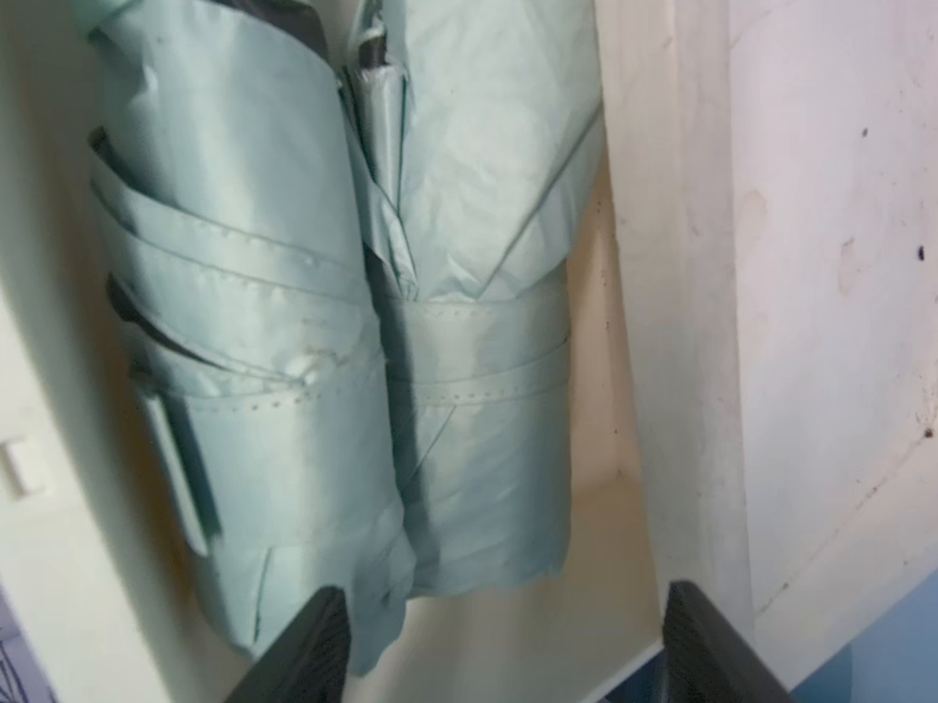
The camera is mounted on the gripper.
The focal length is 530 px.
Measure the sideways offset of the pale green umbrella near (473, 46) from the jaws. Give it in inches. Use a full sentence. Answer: Measured left/right from the fingertips, the pale green umbrella near (473, 46) sits 0.4 in left.
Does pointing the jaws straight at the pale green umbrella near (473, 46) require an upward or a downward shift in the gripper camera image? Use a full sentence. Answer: In the wrist camera frame, the gripper points at the pale green umbrella near (473, 46) by going up.
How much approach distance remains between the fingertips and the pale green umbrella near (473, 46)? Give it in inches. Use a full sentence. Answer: The gripper's remaining advance to be level with the pale green umbrella near (473, 46) is 2.5 in.
